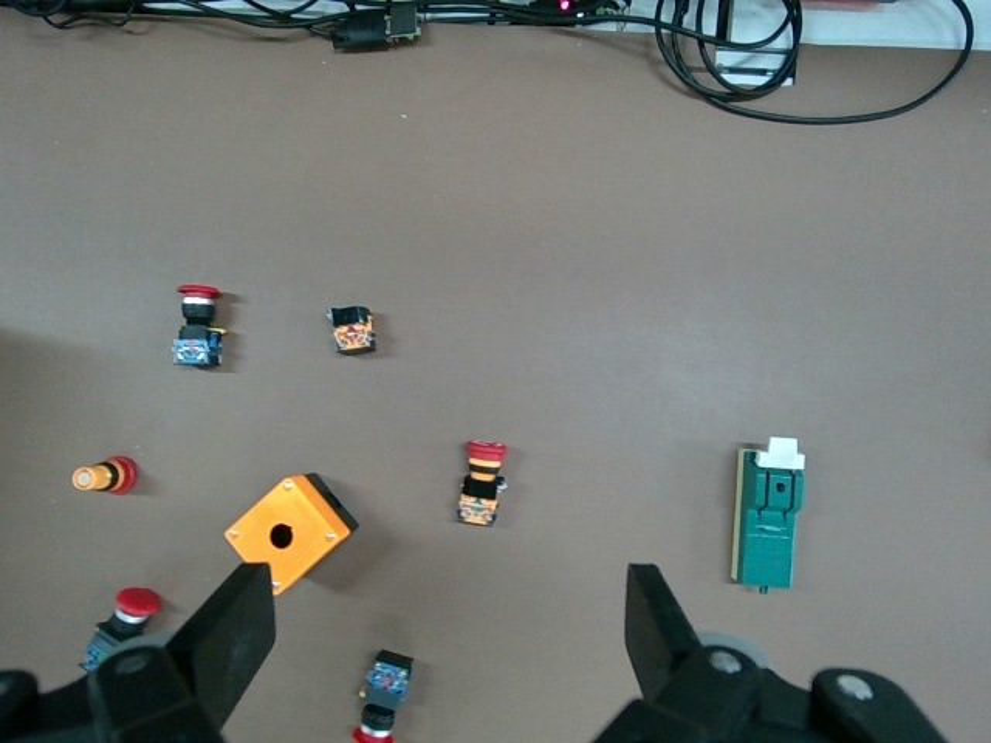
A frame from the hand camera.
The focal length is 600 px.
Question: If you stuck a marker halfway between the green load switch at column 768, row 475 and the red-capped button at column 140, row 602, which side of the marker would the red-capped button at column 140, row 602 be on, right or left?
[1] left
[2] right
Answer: 1

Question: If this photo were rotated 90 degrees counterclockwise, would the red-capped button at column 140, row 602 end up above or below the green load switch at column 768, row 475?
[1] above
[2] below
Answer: 2

